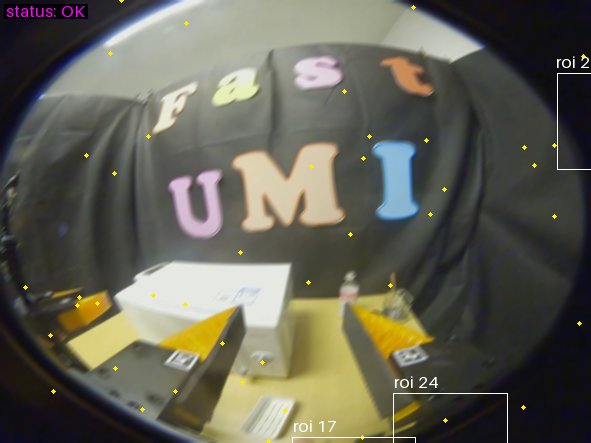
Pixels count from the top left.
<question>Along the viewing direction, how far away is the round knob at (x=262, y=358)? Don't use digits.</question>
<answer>Twenty-eight centimetres</answer>
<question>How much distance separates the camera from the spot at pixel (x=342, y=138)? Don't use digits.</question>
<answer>Sixty centimetres</answer>
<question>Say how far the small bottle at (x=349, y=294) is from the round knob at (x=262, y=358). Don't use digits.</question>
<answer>Thirty-seven centimetres</answer>
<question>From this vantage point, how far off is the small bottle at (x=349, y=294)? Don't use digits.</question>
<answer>Fifty-six centimetres</answer>
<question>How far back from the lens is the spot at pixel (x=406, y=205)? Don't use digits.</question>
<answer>Sixty-one centimetres</answer>
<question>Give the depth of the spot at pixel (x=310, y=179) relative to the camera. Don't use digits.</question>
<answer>Sixty-four centimetres</answer>
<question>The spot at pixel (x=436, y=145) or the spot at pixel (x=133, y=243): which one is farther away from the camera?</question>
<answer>The spot at pixel (x=133, y=243)</answer>
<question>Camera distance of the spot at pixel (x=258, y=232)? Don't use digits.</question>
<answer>Seventy centimetres</answer>
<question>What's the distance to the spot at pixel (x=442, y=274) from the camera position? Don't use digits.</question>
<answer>Sixty-three centimetres</answer>
